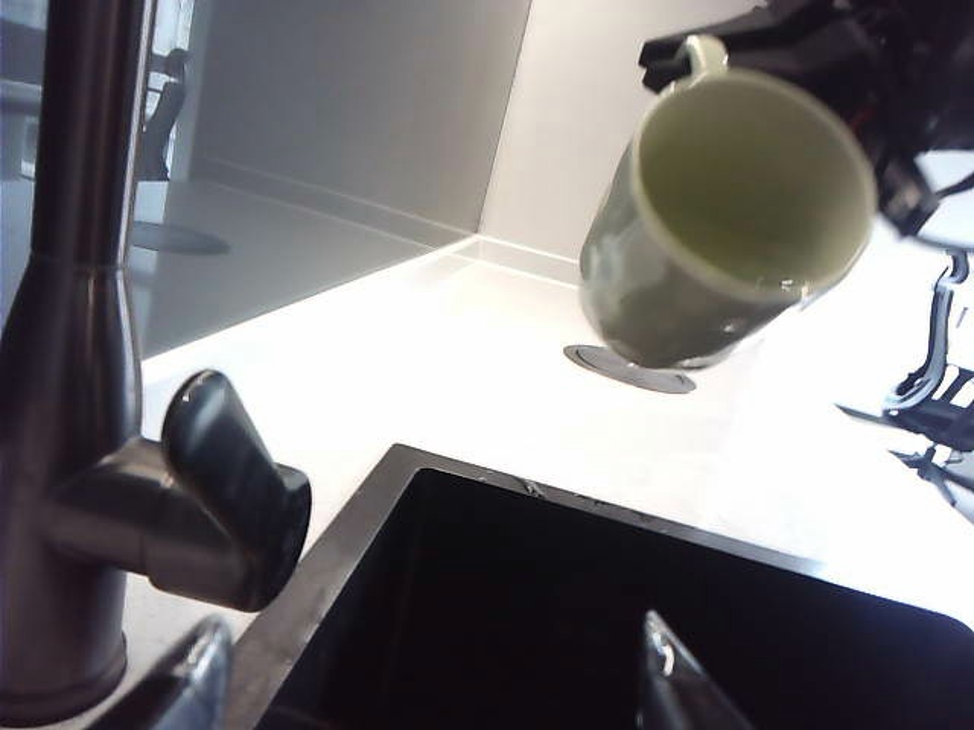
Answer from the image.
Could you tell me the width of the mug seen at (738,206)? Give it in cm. roughly 9 cm
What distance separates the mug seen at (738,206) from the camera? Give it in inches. Looks like 12 in.
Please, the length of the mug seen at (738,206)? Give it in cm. Roughly 13 cm at its longest.
